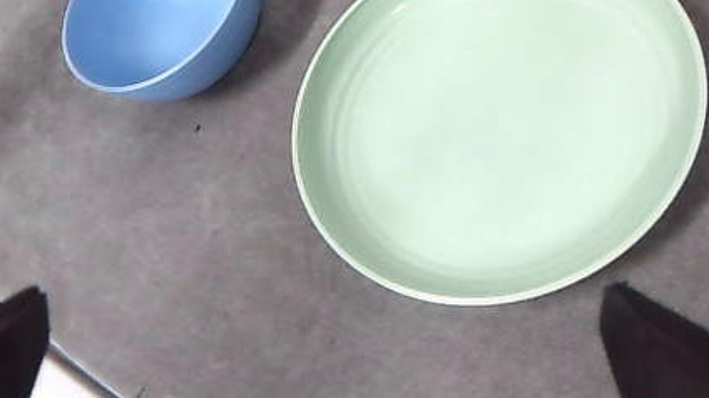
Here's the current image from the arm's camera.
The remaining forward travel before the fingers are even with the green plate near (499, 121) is 9.9 in.
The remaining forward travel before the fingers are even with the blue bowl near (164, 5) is 16.1 in.
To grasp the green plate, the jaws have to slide right.
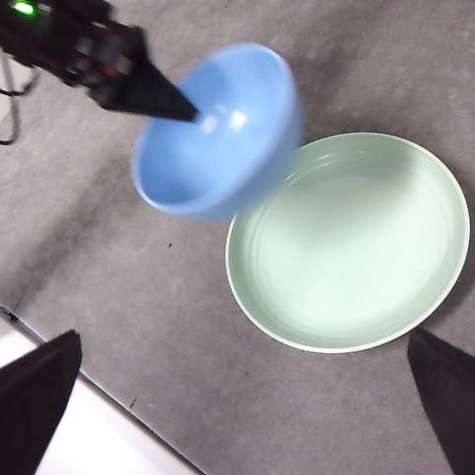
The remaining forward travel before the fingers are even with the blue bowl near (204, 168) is 11.5 in.
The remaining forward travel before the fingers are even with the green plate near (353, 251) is 9.5 in.
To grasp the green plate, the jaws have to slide right.
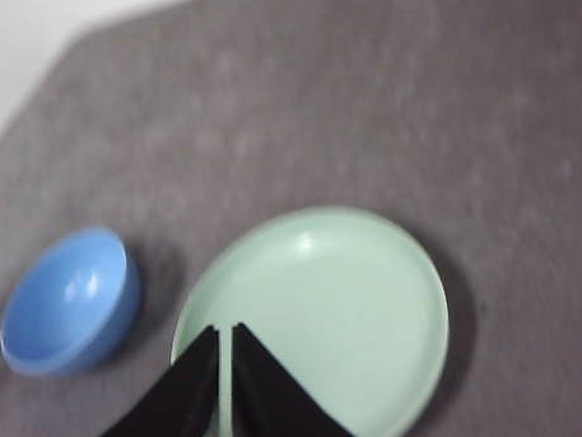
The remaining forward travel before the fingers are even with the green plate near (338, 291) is 10.4 in.
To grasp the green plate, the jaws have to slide right.
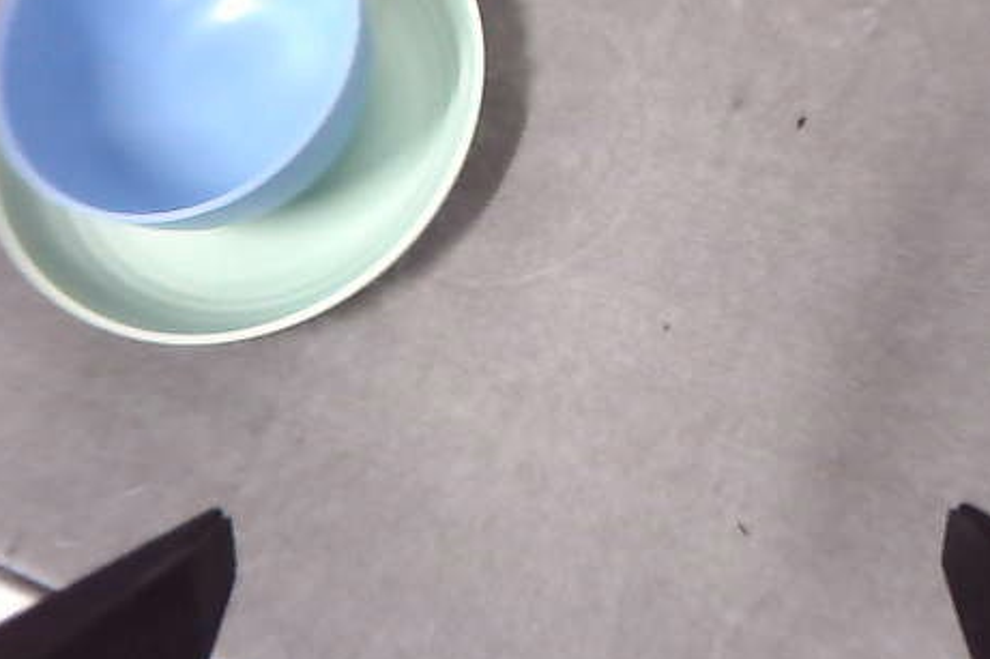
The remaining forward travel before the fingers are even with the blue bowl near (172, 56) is 11.3 in.
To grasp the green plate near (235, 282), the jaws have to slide left.
